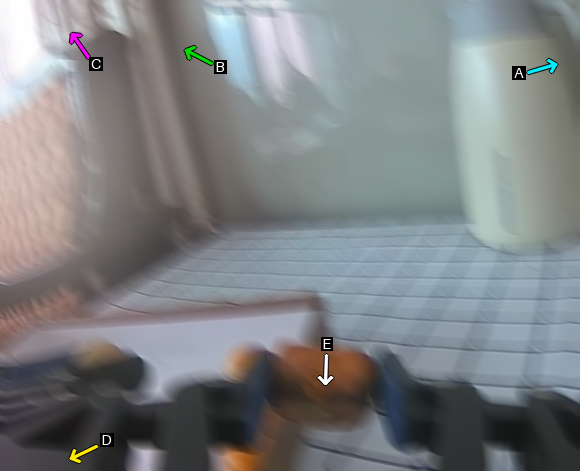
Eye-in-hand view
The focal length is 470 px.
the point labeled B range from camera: 77.8 centimetres
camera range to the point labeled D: 6.2 centimetres
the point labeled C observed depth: 81.2 centimetres
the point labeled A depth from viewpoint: 38.8 centimetres
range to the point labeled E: 12.3 centimetres
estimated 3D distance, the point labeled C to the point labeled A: 84.9 centimetres
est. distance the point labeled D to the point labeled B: 81.7 centimetres
